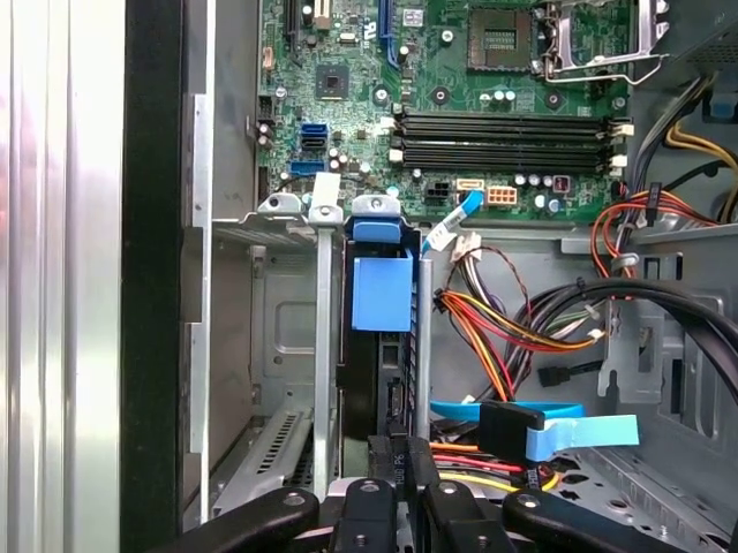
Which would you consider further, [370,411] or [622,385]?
[622,385]

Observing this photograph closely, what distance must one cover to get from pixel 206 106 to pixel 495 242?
217 millimetres

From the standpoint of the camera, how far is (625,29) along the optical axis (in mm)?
302

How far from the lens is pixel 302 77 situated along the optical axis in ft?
0.99

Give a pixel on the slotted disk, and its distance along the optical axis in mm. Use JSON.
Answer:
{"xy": [381, 347], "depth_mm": 168}

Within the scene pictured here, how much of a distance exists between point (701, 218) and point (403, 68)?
0.20 meters

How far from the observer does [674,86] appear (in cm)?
30.7

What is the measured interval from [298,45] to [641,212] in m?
0.25

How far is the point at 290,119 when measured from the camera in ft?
0.99

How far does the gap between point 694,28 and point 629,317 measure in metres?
0.17

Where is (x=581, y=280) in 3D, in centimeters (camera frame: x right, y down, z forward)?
(12.3, -0.1, 26.3)

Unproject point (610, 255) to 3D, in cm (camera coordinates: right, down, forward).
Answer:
(16.0, -1.8, 30.1)

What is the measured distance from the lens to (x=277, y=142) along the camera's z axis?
11.88 inches

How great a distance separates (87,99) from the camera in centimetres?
31.9

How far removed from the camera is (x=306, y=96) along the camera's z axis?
301 mm

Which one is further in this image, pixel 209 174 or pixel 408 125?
pixel 408 125

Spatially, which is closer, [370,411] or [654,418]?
[370,411]

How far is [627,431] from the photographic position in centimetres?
12.1
